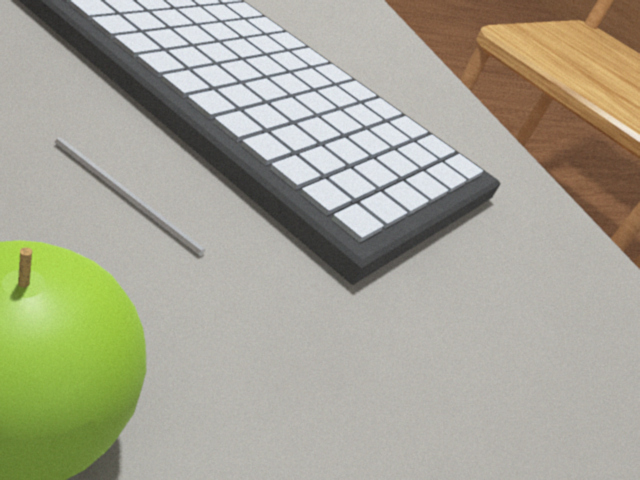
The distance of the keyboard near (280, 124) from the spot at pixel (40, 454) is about 8.3 inches.
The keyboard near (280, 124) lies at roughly 12.9 inches from the camera.
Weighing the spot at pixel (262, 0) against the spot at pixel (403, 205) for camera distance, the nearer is the spot at pixel (403, 205).
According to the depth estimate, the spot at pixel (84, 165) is 11.0 inches from the camera.
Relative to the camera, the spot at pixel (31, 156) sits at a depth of 10.9 inches.
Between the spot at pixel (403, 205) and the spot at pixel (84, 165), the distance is 5.5 inches.
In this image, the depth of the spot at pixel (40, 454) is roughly 5.8 inches.
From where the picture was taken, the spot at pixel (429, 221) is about 12.2 inches away.
